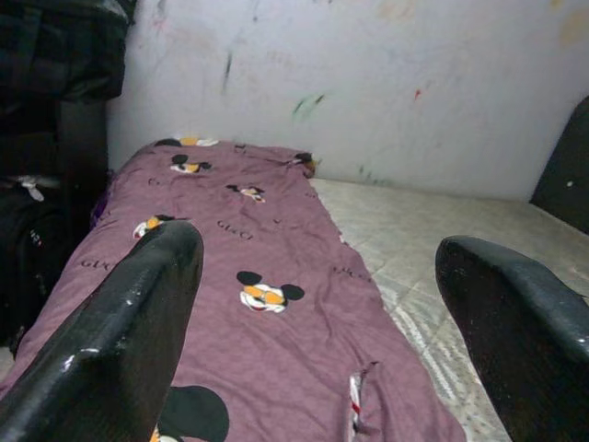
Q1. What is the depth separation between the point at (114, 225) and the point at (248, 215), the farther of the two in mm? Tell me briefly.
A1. Depth difference is 144 mm.

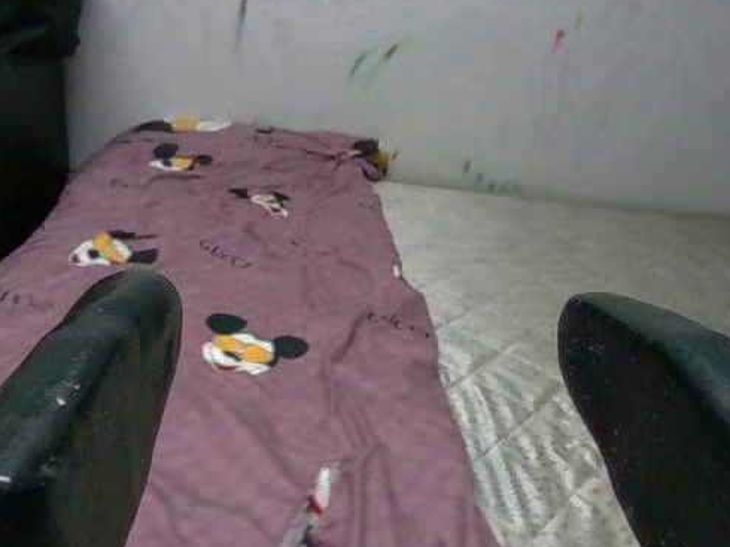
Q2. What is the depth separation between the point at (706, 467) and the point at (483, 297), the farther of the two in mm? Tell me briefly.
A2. Depth difference is 967 mm.

